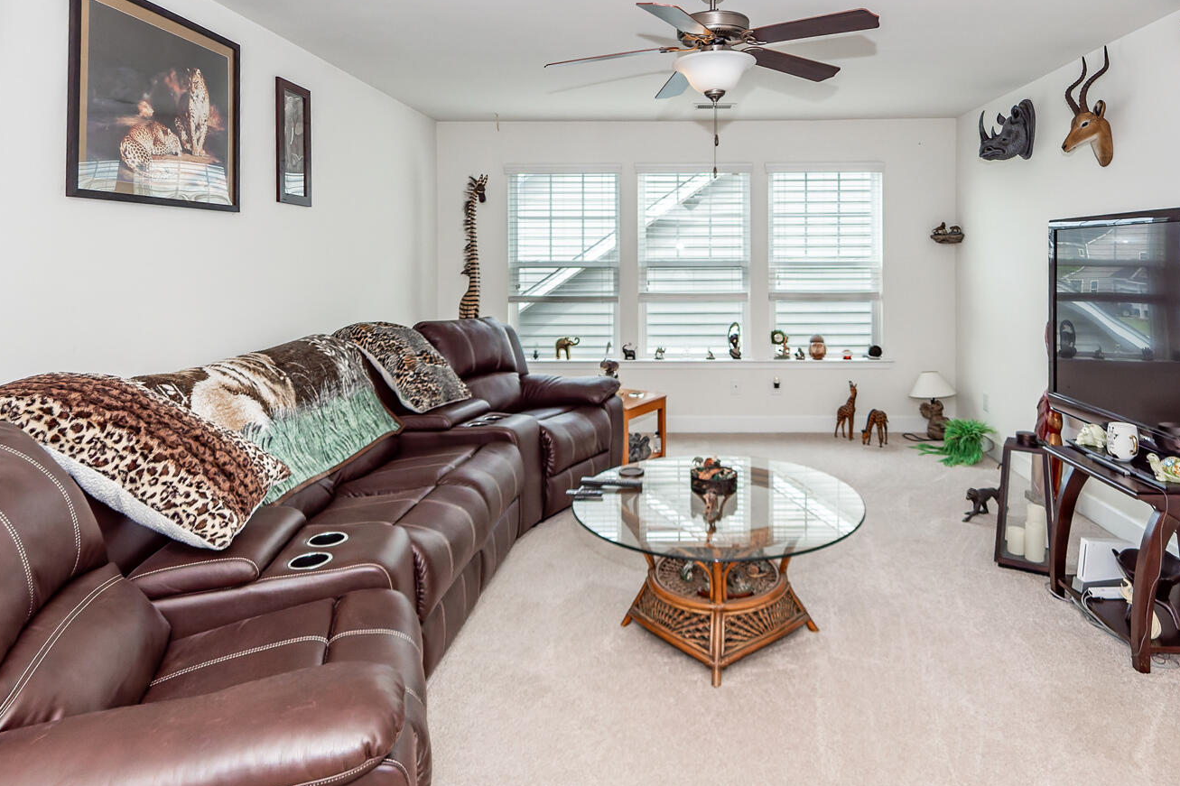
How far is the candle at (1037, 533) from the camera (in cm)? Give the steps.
Edge pixels: (1036, 502), (1035, 564)
Actual size ≈ 29.4 cm
Size in pixels = √((1036 - 1035)² + (564 - 502)²) = 62 px
Focal length ≈ 600 px
Distance from the camera = focal length · actual size / size in pixels = 600 · 29.4 / 62 = 284.5 cm
